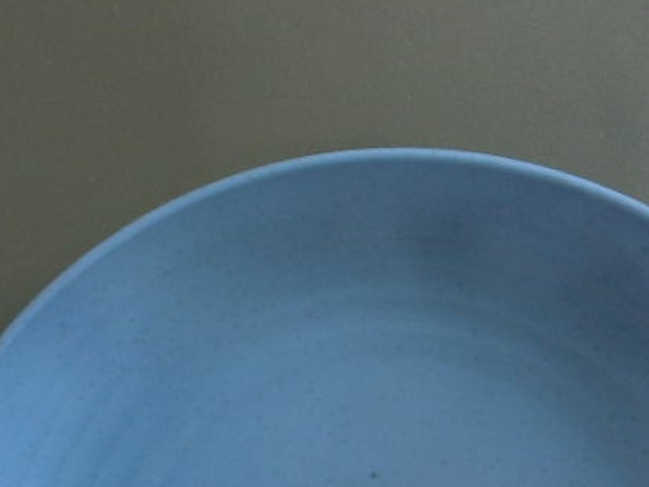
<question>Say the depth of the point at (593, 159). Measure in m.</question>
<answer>0.185 m</answer>
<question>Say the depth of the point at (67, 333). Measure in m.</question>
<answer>0.169 m</answer>
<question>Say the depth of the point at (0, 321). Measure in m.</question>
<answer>0.195 m</answer>
